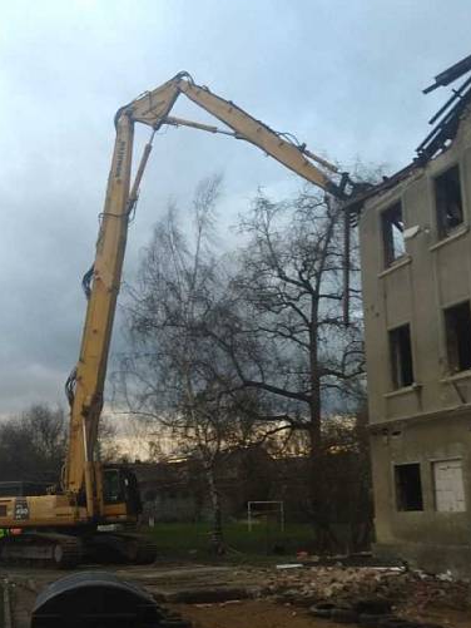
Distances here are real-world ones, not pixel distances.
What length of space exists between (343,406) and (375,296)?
11.5 m

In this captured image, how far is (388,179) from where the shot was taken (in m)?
21.0

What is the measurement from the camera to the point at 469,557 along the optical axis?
17.1 metres

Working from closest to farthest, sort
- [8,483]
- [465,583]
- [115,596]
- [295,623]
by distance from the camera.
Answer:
[115,596]
[295,623]
[465,583]
[8,483]

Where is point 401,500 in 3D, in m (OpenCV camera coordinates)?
(4.20, 4.73, 20.06)

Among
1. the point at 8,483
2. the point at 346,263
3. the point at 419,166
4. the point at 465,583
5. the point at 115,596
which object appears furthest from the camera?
the point at 8,483

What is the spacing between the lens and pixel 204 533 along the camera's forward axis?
4745 centimetres

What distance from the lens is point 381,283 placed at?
2129 cm

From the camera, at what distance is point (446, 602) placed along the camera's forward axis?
14852mm

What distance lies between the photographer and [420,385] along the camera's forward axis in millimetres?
19322

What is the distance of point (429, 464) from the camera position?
18907mm

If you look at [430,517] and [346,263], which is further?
[346,263]

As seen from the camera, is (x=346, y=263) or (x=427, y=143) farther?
(x=346, y=263)

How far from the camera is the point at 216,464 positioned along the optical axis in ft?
103

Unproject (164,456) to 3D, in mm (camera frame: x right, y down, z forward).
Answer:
(-2985, 6029, 33120)

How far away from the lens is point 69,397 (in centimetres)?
2488

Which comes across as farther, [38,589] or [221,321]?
[221,321]

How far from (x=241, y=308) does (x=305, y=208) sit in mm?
4623

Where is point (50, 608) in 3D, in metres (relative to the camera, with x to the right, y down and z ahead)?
(-1.26, 2.01, 5.24)

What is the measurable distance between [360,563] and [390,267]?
7959 mm

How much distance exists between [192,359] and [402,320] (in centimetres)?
1321

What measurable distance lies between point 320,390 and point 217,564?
8.35 m

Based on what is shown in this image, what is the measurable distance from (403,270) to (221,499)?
1623 cm
